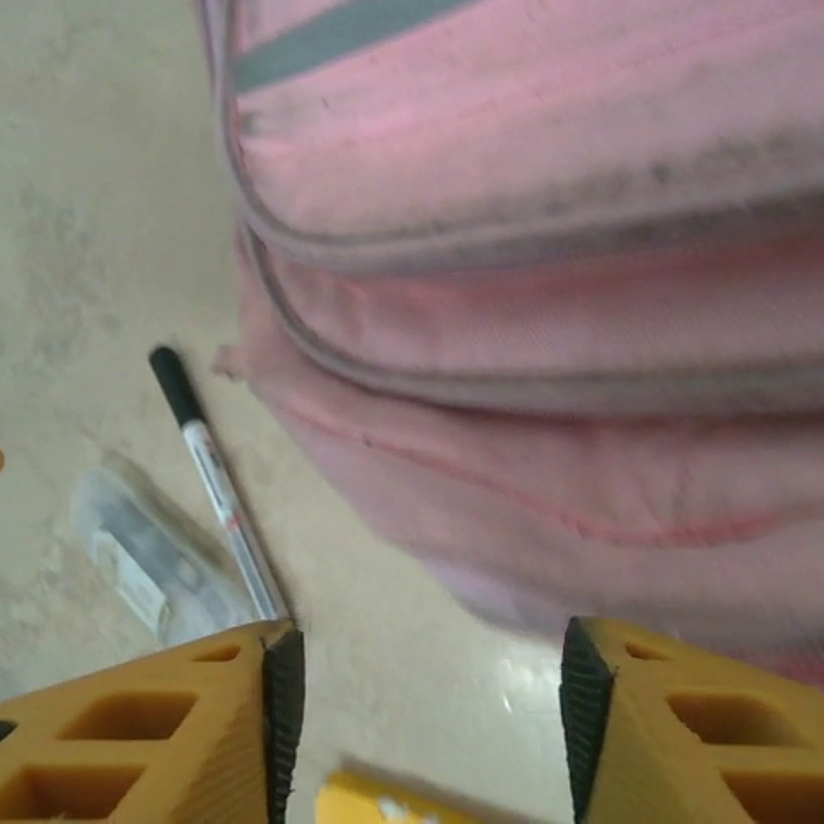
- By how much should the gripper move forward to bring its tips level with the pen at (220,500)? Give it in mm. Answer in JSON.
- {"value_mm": 168}
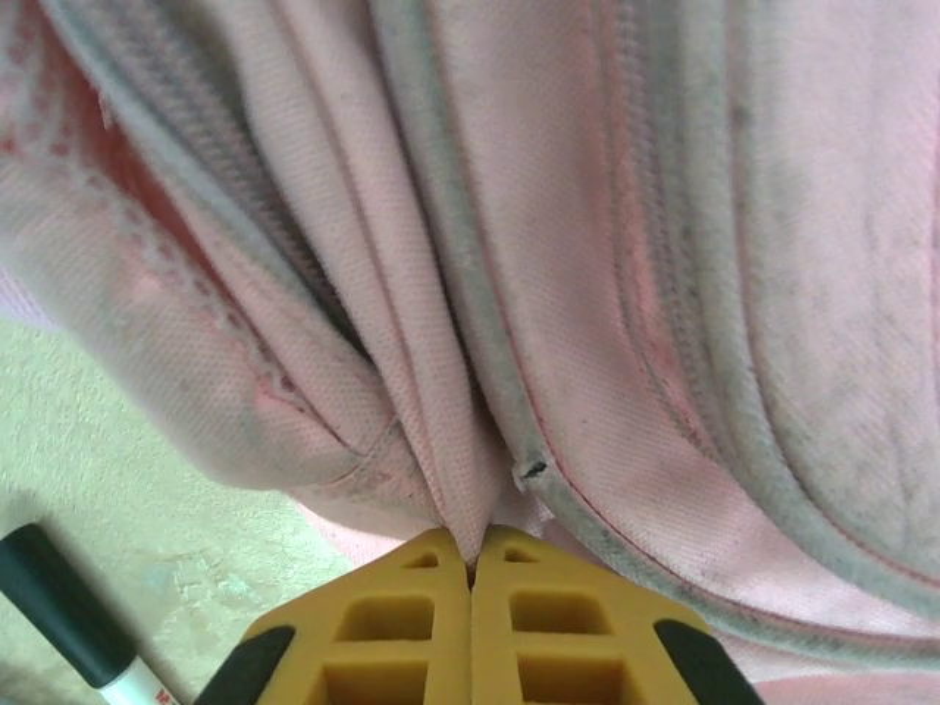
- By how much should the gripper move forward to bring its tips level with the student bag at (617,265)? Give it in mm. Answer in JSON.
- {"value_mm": 20}
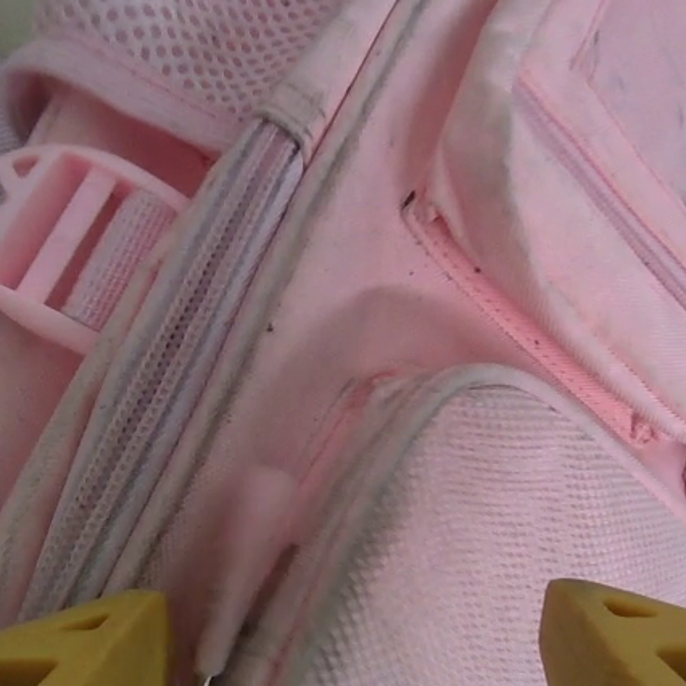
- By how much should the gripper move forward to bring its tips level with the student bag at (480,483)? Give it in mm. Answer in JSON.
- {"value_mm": 27}
